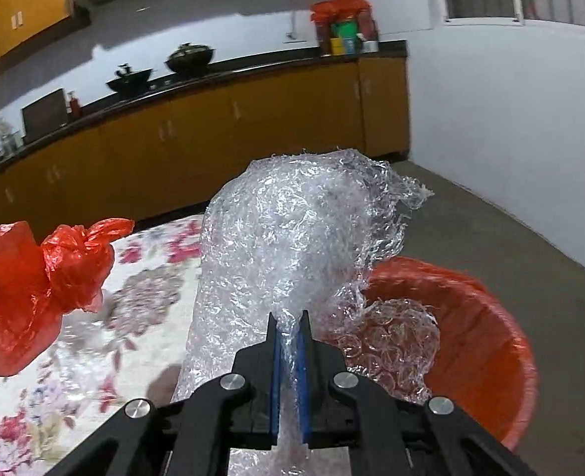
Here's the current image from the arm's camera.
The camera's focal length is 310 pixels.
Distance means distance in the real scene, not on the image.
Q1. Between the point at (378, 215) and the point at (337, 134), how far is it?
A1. 5.9 ft

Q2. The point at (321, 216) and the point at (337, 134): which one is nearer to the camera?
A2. the point at (321, 216)

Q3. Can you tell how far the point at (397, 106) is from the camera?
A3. 6.0 ft

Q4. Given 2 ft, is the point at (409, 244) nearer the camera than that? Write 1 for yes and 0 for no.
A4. 0

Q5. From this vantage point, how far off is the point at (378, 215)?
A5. 0.5 ft

